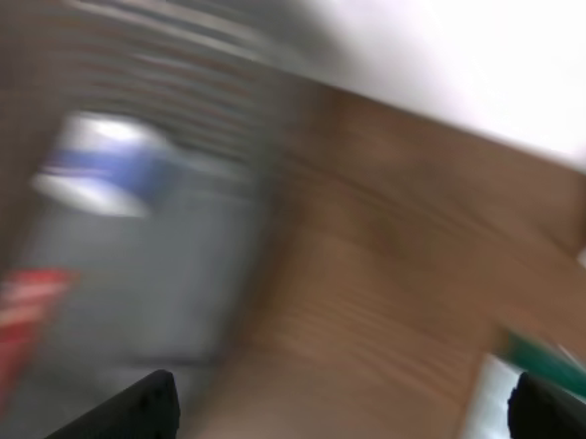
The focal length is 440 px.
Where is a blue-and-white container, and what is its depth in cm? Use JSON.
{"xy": [106, 169], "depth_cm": 43.3}
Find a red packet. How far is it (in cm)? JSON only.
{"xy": [35, 287], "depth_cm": 45.5}
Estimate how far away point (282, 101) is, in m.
0.589
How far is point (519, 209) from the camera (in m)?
0.557
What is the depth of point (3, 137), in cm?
39.4
